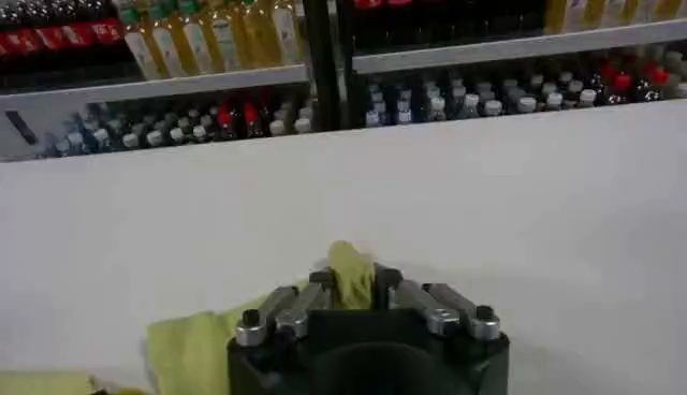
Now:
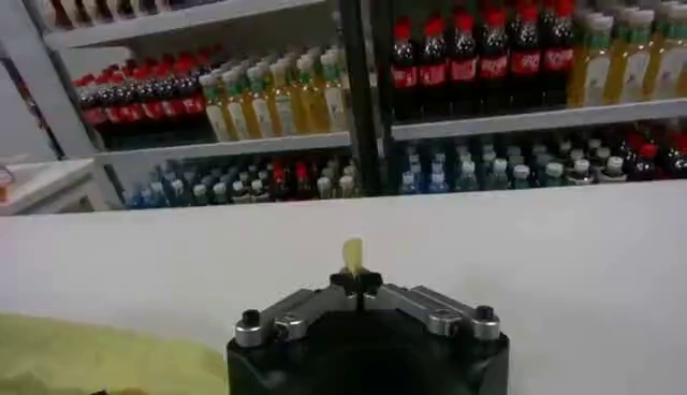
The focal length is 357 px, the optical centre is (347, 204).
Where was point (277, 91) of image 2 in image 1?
[214, 15]
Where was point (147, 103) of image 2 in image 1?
[44, 29]
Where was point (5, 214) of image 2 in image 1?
out of view
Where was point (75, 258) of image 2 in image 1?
out of view
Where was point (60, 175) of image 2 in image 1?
out of view
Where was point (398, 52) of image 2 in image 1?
out of view
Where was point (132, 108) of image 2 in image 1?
[23, 36]
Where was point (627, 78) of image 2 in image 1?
out of view
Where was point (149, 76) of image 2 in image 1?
out of view
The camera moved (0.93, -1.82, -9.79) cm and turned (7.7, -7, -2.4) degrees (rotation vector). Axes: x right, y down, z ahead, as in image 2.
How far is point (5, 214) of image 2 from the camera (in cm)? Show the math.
Match in image 1: out of view, so can't triangulate
Depth ~ 71.7 cm
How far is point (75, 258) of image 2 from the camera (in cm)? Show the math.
Match in image 1: out of view, so can't triangulate
Depth ~ 47.7 cm
